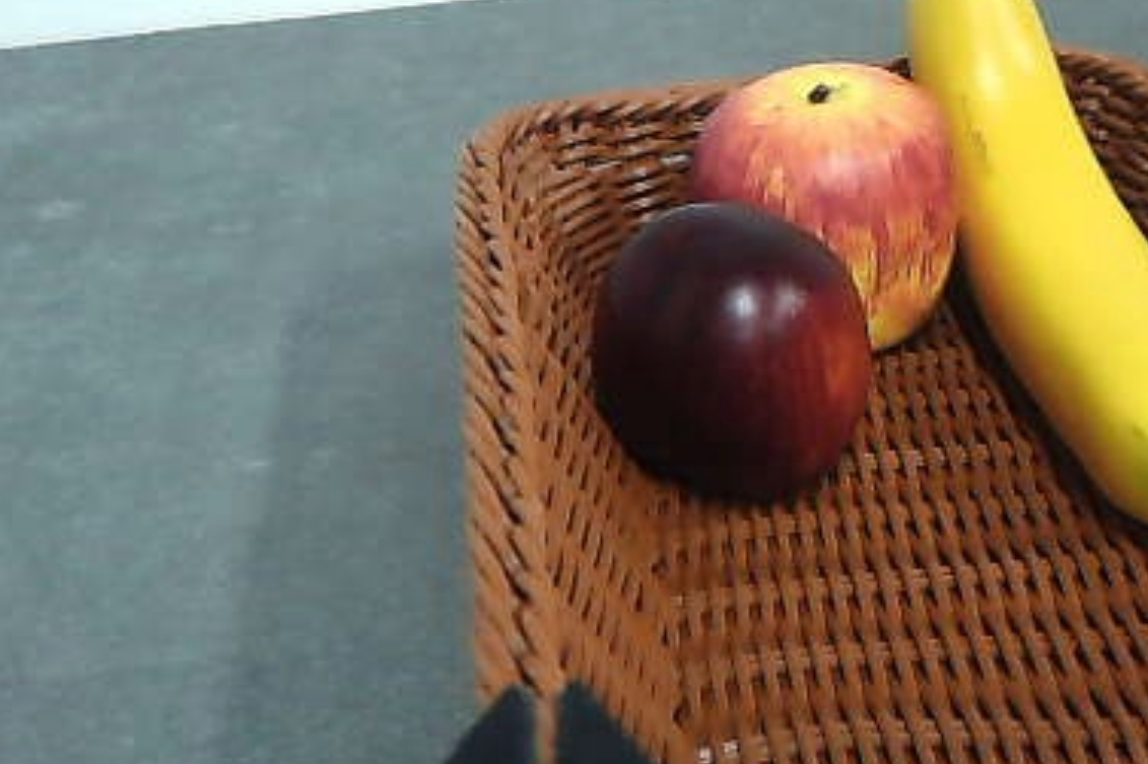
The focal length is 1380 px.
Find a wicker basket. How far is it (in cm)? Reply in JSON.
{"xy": [555, 579], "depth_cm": 23.4}
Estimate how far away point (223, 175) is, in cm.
54.5
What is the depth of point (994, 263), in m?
0.348
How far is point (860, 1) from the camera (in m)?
0.659
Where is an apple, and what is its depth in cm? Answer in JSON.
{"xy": [845, 181], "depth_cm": 33.2}
